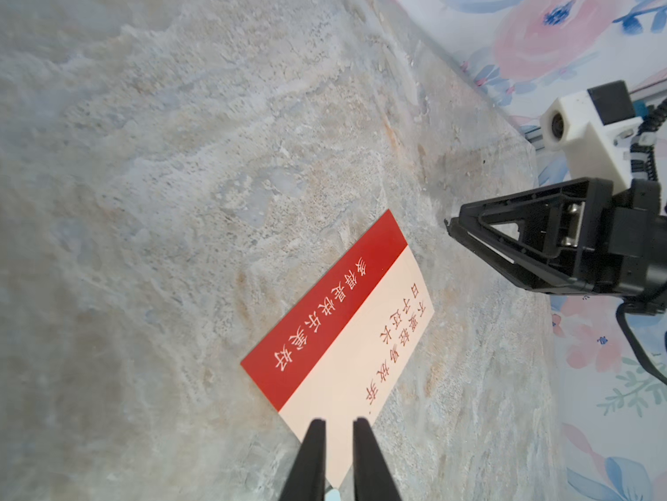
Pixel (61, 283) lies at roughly 10 cm from the camera.
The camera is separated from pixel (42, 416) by 9 cm.
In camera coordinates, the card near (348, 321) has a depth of 18 cm.
